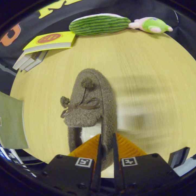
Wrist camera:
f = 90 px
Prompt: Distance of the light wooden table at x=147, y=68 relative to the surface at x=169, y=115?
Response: approximately 0.144m

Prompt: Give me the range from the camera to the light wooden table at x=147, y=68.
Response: approximately 0.191m

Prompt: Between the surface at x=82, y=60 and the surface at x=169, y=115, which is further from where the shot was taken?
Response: the surface at x=82, y=60

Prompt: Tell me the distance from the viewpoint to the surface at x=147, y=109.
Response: approximately 0.164m

